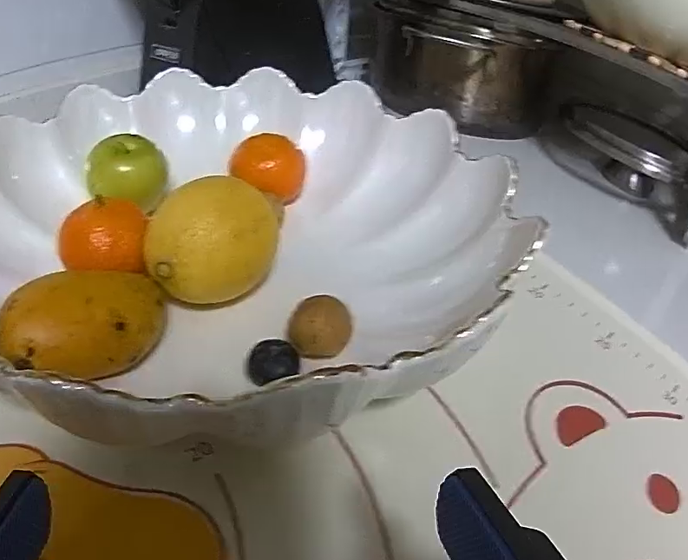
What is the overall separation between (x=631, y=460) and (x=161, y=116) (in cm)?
32.8

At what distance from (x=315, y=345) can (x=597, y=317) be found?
179mm

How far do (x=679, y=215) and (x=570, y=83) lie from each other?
196 millimetres

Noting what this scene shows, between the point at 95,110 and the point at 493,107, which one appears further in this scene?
the point at 493,107

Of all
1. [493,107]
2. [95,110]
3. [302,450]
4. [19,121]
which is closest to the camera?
[302,450]

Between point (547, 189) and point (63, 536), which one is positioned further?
point (547, 189)

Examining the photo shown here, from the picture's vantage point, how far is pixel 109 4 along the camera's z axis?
1.316 feet

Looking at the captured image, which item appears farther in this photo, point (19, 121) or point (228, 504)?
point (19, 121)

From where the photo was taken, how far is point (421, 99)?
48.7 cm

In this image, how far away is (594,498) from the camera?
18.9cm

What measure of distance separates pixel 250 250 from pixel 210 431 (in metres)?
0.092

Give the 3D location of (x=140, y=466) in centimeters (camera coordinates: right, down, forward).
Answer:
(-7.3, 6.8, 17.6)

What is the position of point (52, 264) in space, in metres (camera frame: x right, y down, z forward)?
(-0.149, -0.010, 0.247)

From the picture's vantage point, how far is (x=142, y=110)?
0.317 meters

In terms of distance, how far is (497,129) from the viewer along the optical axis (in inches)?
19.34

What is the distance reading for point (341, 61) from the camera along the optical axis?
546 millimetres

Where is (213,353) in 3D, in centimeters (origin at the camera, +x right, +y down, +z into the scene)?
(-5.3, 3.0, 21.4)

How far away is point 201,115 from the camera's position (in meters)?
0.330

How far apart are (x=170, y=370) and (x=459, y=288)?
128mm

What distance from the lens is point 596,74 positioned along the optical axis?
0.538 meters

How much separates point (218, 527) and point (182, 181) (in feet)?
0.741

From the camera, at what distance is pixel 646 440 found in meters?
0.218

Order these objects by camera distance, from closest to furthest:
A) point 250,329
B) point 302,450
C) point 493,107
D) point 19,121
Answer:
point 302,450
point 250,329
point 19,121
point 493,107
